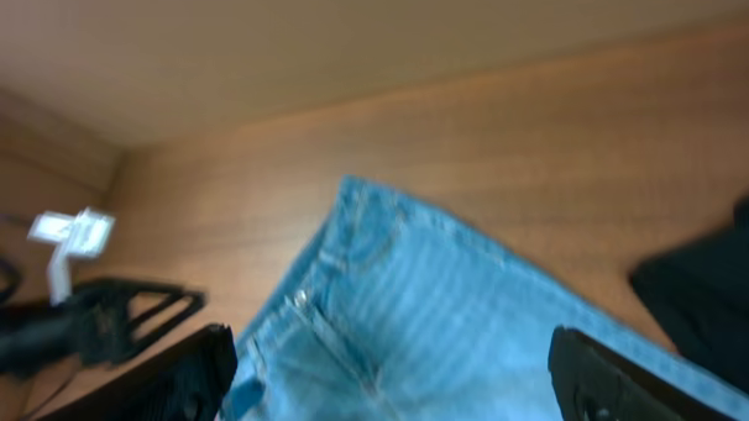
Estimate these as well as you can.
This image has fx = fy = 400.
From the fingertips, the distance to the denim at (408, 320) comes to 40.1 cm.
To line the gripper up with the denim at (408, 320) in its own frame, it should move 1.8 cm to the right and 26.2 cm down.
